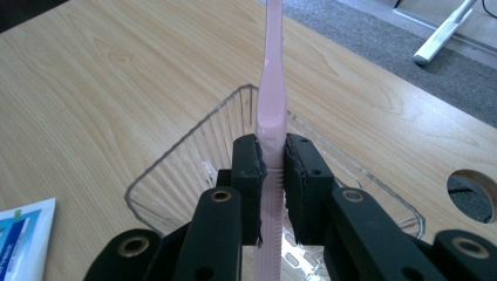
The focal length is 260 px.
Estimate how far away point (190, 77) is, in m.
0.300
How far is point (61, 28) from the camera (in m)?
0.347
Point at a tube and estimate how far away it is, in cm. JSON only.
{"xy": [22, 233], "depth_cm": 20.2}
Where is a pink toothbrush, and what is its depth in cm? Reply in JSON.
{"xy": [272, 88], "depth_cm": 10.2}
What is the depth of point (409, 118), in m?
0.268
